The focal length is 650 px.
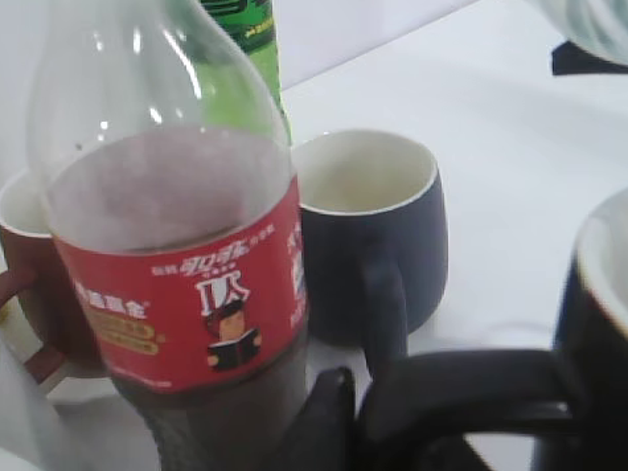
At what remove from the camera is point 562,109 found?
19.98 inches

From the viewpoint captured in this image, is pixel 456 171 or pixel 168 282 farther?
pixel 456 171

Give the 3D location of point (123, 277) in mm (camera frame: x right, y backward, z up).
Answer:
(-43, -152, -10)

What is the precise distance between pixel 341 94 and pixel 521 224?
22.8cm

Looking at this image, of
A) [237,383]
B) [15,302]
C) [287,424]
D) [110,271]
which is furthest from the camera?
[15,302]

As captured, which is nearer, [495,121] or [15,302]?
[15,302]

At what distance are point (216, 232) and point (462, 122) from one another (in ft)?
1.28

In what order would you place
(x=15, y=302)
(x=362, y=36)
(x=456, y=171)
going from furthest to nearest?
(x=362, y=36) → (x=456, y=171) → (x=15, y=302)

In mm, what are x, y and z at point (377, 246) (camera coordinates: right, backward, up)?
(28, -283, -5)

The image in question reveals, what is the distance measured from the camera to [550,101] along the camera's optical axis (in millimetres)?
519

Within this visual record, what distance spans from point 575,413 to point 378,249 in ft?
0.68

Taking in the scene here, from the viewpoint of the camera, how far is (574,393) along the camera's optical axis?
7.7 cm

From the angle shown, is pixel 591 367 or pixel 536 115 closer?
pixel 591 367

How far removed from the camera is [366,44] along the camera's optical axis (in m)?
0.64

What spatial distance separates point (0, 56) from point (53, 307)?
20.8 centimetres

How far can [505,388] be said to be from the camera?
79 millimetres

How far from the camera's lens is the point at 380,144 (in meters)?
0.34

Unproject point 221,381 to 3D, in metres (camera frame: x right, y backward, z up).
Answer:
(-0.024, -0.174, -0.039)

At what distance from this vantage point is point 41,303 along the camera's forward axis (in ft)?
0.99

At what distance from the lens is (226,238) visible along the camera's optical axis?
0.15 meters

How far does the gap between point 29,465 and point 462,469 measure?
16.7 centimetres

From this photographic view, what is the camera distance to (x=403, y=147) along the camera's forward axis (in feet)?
1.08
